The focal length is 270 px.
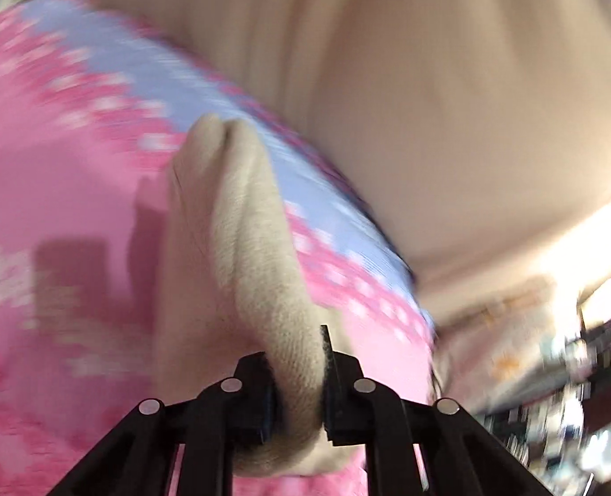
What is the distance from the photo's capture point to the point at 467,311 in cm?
78.5

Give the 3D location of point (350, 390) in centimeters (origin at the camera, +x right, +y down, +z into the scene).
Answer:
(1.4, 4.2, 7.3)

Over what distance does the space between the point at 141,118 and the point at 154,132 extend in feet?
0.111

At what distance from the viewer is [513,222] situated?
1.677 ft

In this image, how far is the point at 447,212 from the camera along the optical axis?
1.851 ft

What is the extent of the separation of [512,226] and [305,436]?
2.241 feet

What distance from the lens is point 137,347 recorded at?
21.8 cm

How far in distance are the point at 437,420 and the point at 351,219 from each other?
60.2cm

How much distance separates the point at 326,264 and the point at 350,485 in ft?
1.372

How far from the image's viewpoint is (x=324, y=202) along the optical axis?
0.583 meters

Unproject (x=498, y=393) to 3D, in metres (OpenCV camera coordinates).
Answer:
(0.604, 0.435, 0.596)

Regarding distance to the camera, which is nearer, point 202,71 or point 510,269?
point 202,71

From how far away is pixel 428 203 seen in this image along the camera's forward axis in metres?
0.568

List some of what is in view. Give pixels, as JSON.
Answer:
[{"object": "garment", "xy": [247, 241]}]

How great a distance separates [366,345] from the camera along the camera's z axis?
0.511 metres

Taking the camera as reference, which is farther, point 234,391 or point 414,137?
point 414,137

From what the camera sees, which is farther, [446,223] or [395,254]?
[395,254]

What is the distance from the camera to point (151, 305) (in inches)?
9.83
